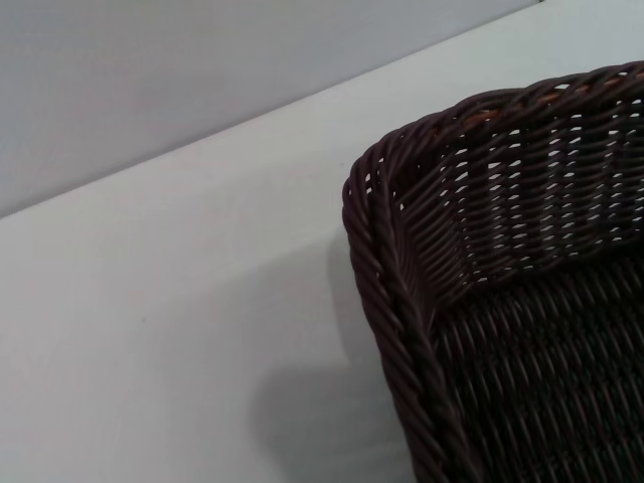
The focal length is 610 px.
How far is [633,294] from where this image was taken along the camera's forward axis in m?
0.422

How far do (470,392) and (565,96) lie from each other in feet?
0.633

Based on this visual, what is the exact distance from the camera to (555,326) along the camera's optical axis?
0.418 meters

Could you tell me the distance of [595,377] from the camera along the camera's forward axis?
1.295 feet

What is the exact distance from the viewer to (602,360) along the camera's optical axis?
0.400 metres

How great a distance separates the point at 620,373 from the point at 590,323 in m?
0.036

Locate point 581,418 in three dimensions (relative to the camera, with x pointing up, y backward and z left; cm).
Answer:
(-10.8, -38.2, -16.4)

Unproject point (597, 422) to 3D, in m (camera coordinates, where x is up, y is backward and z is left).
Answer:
(-0.109, -0.380, -0.173)

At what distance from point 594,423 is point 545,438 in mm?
31

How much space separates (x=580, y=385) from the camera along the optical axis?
1.291ft

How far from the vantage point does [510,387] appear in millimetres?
399

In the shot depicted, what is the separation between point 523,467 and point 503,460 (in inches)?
0.47

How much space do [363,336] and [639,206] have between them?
0.687 ft

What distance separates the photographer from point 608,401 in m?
0.386

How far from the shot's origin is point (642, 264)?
1.422ft

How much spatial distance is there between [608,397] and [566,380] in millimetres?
26

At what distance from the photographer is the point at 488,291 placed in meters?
0.442

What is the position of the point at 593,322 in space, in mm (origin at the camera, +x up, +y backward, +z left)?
(-53, -415, -186)
